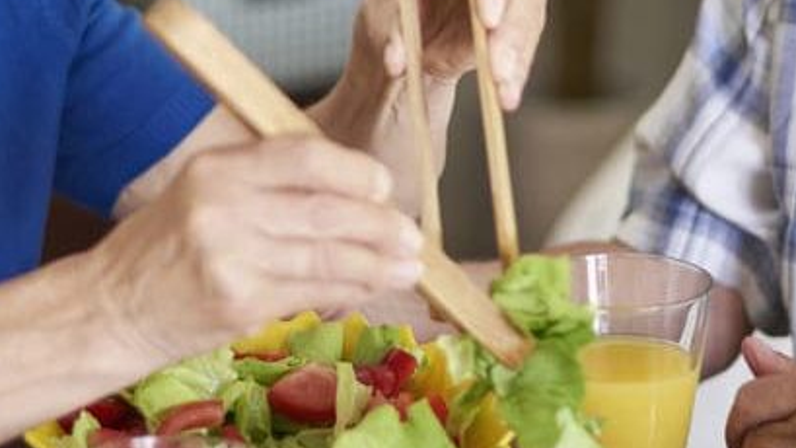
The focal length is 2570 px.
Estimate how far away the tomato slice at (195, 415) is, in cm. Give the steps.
Endpoints: (157, 426), (225, 415)
Actual size ≈ 4.0 cm
Size in the image = √((225 - 157)² + (426 - 415)²) = 69 px
Depth = focal length · actual size / size in the image = 2570 · 4.0 / 69 = 149.0 cm
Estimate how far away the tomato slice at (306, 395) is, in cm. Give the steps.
Endpoints: (267, 395), (337, 395)
Actual size ≈ 4.1 cm
Size in the image = 337 - 267 = 70 px
Depth = focal length · actual size / size in the image = 2570 · 4.1 / 70 = 150.5 cm
